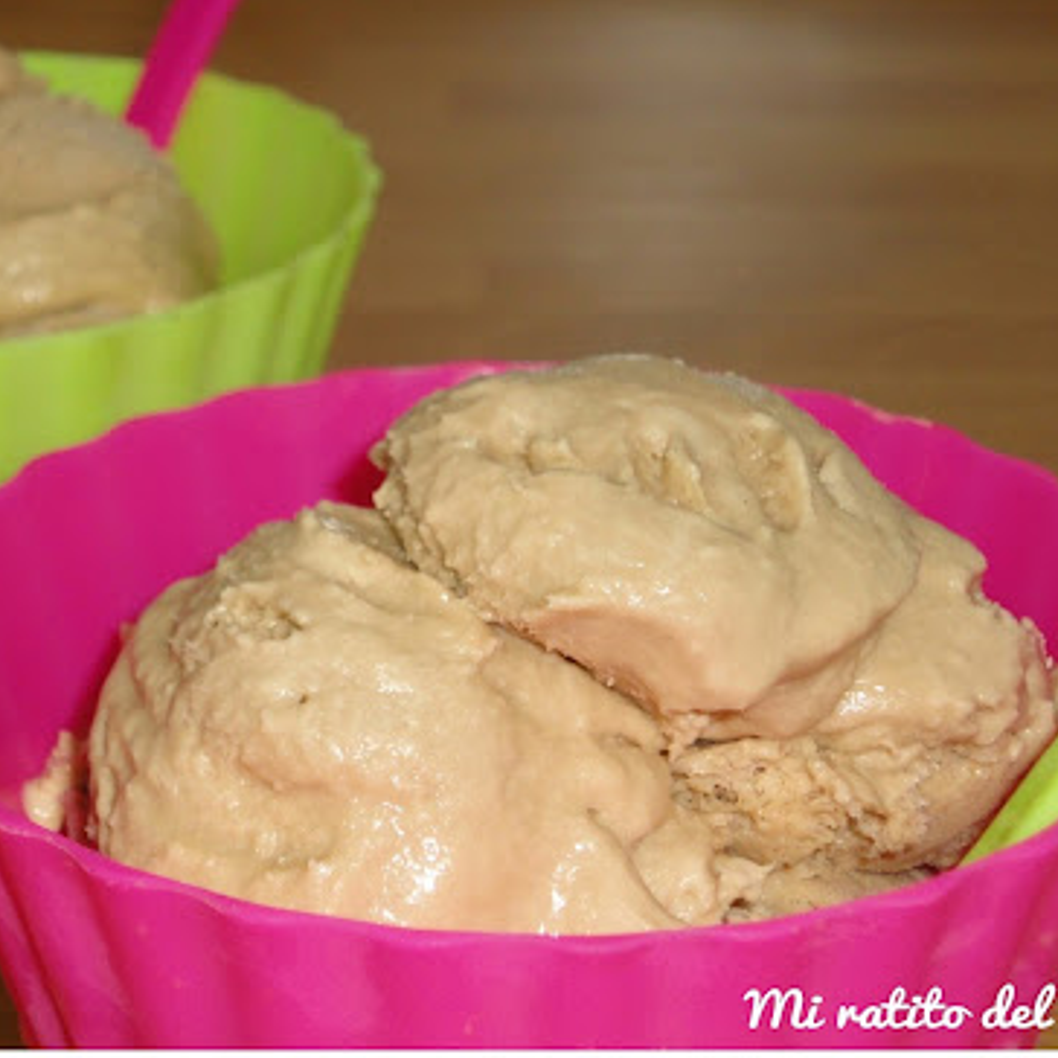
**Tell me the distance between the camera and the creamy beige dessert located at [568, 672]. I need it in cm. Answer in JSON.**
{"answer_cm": 28.1}

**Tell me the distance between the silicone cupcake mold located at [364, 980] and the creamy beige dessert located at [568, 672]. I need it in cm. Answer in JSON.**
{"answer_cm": 3.9}

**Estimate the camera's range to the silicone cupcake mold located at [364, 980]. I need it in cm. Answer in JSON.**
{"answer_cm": 25.1}

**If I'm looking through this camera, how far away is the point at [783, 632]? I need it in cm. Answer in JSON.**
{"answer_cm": 27.3}

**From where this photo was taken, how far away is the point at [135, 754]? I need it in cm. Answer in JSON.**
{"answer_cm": 28.6}

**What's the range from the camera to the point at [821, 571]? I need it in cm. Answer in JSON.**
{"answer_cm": 27.8}

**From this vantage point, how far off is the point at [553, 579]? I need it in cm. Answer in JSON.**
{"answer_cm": 27.4}

